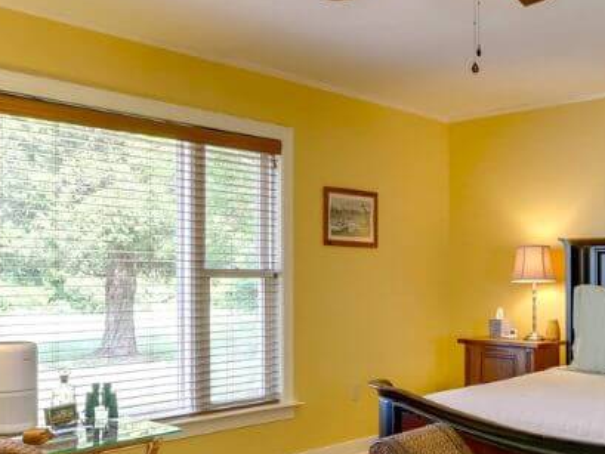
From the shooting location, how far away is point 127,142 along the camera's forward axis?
13.7 ft

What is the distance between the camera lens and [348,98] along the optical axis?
523 centimetres

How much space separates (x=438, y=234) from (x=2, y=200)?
3.26 meters

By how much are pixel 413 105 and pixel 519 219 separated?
1.16 m

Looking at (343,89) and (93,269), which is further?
(343,89)

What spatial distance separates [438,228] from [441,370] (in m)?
1.14

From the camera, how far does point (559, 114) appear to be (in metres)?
5.23

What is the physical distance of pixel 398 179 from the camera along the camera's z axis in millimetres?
5516

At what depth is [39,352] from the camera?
12.3ft

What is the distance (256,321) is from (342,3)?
201 cm

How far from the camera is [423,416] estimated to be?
3.14 meters

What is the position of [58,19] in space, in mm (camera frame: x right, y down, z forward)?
(-1179, -1000, 3965)

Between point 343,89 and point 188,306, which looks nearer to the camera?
point 188,306

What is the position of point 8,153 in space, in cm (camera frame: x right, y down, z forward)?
(-137, -33, 376)

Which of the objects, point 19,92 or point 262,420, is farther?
point 262,420

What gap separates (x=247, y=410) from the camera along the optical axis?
4.44 metres

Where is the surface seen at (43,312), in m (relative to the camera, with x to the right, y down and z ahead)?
(-1.26, 0.44, 3.80)

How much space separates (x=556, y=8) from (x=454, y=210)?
2.54 meters

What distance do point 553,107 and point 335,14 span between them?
2.25 m

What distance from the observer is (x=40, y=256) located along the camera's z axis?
3.81 meters

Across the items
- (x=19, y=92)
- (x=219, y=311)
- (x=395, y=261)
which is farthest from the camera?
(x=395, y=261)

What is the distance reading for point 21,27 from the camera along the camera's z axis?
151 inches

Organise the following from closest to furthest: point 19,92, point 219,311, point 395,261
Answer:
point 19,92
point 219,311
point 395,261
